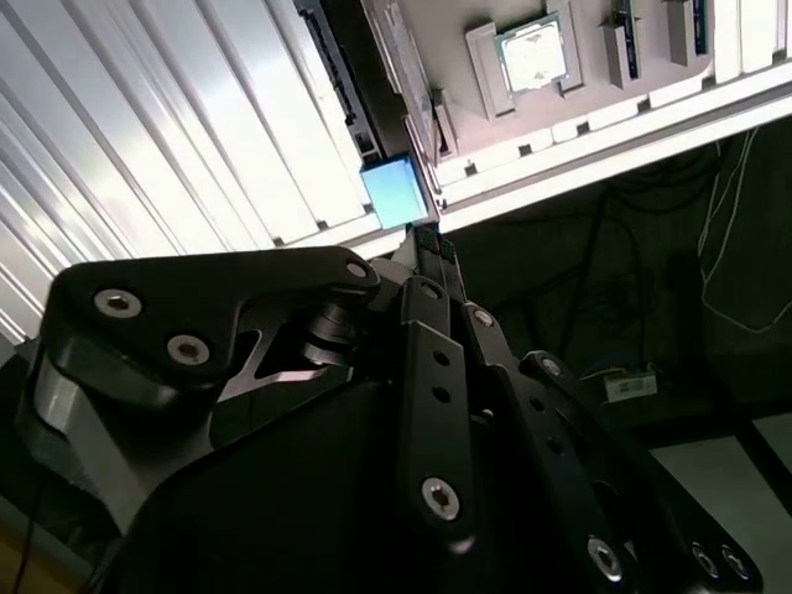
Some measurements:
Would the disk at column 394, row 193 go between two walls 0.85 centimetres apart? (yes/no)

No

Would you say the processor chip at column 535, row 56 or the disk at column 394, row 193 is farther from the camera?

The processor chip

What depth does the camera see the grey holder tray at column 594, row 104 at?

31.4 centimetres

